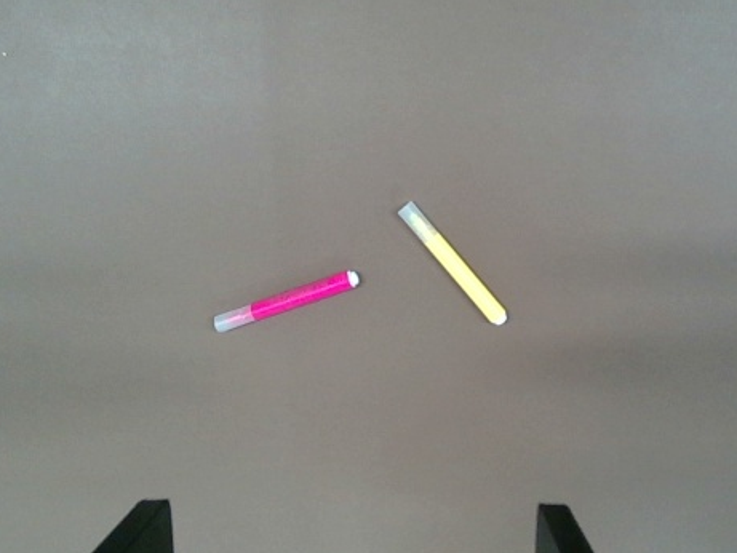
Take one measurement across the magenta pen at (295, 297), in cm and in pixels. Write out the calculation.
True span ≈ 14.0 cm
Edge pixels: (214, 326), (359, 276)
Apparent span = √((359 − 214)² + (326 − 276)²) = 153 px
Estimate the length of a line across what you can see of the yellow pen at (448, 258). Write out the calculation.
True span ≈ 13.2 cm
Edge pixels: (405, 207), (503, 322)
Apparent span = √((503 − 405)² + (322 − 207)²) = 151 px
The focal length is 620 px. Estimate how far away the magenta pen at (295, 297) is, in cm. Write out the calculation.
Distance = focal length × true span ÷ apparent span = 620 × 14.0 ÷ 153 = 56.7 cm
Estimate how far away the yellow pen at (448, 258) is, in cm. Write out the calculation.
Distance = focal length × true span ÷ apparent span = 620 × 13.2 ÷ 151 = 54.2 cm
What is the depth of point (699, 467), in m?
0.582
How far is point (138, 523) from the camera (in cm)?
13.4
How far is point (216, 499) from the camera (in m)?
0.606
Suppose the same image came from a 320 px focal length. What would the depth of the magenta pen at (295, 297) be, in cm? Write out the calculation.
Distance = focal length × true span ÷ apparent span = 320 × 14.0 ÷ 153 = 29.3 cm
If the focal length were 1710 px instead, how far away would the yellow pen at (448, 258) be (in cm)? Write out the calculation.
Distance = focal length × true span ÷ apparent span = 1710 × 13.2 ÷ 151 = 149.5 cm
